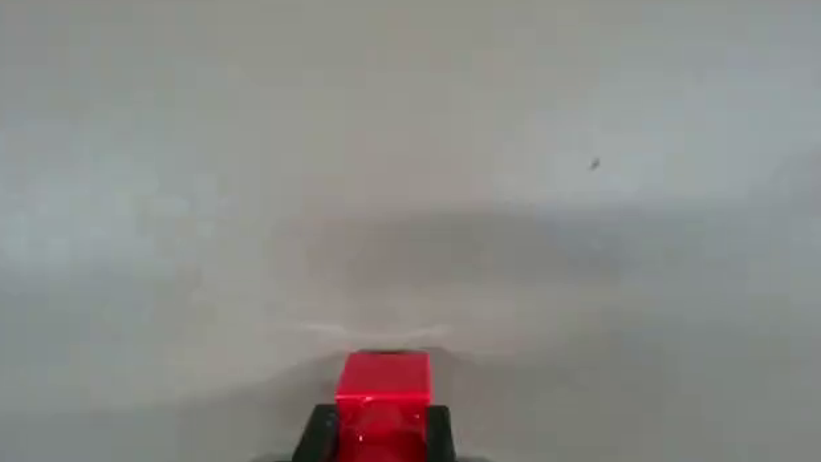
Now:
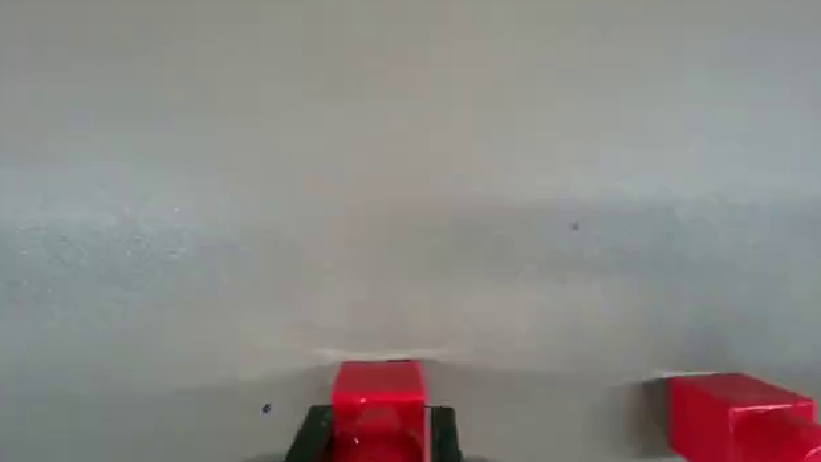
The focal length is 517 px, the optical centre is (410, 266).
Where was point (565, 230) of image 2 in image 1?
out of view
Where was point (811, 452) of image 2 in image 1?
out of view
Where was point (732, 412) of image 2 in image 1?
out of view
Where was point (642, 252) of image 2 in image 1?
out of view
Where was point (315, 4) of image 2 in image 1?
out of view
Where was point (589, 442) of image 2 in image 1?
out of view
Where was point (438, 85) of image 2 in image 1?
out of view
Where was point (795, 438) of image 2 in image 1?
out of view
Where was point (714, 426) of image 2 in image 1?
out of view
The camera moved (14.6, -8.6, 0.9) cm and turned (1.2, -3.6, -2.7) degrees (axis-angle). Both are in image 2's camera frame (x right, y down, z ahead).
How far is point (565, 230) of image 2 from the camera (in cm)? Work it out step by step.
In image 1: out of view, so can't triangulate
Depth ≈ 20.5 cm
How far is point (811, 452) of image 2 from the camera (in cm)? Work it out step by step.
In image 1: out of view, so can't triangulate
Depth ≈ 15.4 cm
